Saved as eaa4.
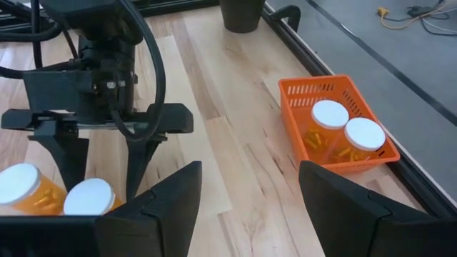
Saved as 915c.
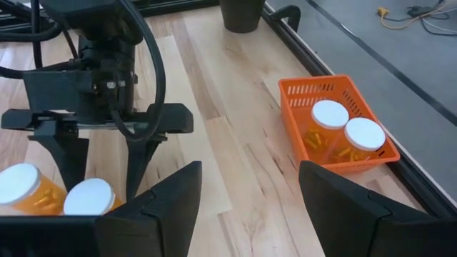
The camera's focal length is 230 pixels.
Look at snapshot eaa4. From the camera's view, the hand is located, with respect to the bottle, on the right.
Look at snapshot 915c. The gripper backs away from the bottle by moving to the right.
